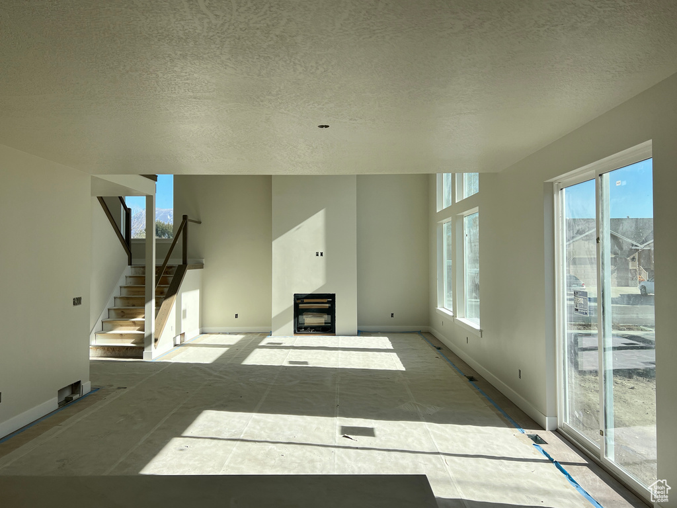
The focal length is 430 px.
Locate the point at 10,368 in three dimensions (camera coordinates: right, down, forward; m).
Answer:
(-2.94, 1.03, 3.88)

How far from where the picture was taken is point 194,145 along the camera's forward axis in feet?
12.7

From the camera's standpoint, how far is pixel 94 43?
1.98 meters

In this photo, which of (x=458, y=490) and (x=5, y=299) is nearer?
(x=458, y=490)

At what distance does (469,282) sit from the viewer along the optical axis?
6.86m

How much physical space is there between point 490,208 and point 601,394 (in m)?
2.77

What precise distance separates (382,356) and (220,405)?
310 cm

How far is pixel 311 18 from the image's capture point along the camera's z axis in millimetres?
1776

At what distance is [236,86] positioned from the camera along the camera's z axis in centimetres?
251

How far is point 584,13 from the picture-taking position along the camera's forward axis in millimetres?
1746

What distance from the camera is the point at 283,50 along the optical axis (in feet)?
6.78

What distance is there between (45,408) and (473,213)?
5.90 meters

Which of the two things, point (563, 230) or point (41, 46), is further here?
point (563, 230)

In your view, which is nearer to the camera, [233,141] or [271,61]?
[271,61]

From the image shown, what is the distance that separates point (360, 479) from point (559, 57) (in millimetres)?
2208

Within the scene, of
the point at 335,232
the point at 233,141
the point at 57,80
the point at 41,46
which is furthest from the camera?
the point at 335,232

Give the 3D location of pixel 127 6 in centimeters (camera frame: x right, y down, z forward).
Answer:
(-82, -96, 169)

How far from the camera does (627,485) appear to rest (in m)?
2.92

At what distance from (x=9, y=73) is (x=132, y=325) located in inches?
225

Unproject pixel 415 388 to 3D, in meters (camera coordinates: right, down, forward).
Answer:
(0.94, 1.64, 5.27)

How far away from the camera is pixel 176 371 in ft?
20.1

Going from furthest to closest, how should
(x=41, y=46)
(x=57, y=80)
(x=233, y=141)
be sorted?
(x=233, y=141)
(x=57, y=80)
(x=41, y=46)

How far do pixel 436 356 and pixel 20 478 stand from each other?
5.98 m
